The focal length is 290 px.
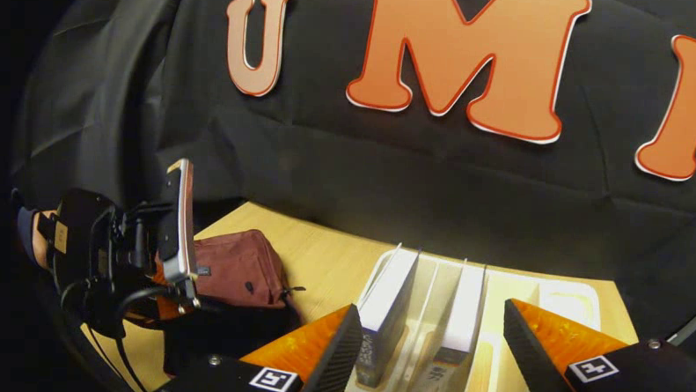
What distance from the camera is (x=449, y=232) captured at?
1.942 feet

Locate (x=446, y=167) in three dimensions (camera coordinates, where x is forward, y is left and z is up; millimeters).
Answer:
(486, -175, 57)

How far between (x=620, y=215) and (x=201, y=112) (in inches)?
44.99

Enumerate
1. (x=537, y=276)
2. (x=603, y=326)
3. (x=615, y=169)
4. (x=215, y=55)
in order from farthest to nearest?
(x=215, y=55), (x=537, y=276), (x=603, y=326), (x=615, y=169)

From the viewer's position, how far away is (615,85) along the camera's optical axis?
25.6cm

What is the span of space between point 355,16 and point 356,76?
125 millimetres

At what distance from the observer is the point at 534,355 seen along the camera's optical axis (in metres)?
0.077

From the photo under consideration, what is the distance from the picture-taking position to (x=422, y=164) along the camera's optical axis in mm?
506

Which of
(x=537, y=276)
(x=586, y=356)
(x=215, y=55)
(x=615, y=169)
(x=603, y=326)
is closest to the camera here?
(x=586, y=356)

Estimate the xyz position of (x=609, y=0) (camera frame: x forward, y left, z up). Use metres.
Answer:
(0.185, -0.362, 0.344)

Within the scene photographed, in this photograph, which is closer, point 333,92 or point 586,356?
point 586,356

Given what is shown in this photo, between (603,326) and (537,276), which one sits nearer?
(603,326)

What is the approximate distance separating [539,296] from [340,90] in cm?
51.5

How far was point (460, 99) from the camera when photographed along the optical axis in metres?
0.398

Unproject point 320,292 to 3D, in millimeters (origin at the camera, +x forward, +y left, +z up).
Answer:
(555, 64, -220)

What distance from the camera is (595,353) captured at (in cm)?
5.9

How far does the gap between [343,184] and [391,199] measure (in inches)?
4.46

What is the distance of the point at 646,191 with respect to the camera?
306mm

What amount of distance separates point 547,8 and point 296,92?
0.490m

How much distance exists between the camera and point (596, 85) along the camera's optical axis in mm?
274

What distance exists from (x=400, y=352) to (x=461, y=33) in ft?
1.931

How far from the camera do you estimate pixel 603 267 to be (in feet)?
1.512
